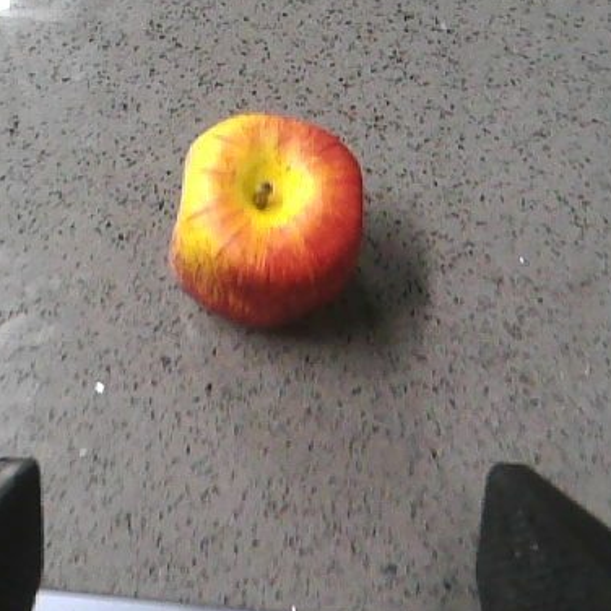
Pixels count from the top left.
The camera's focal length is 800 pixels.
**How far should the jaws open to grab the apple at 264,251? A rough figure will do.**
6 centimeters.

**If I'm looking through this camera, how far away is the apple at 264,251? A rough figure will do.**
25 centimeters.

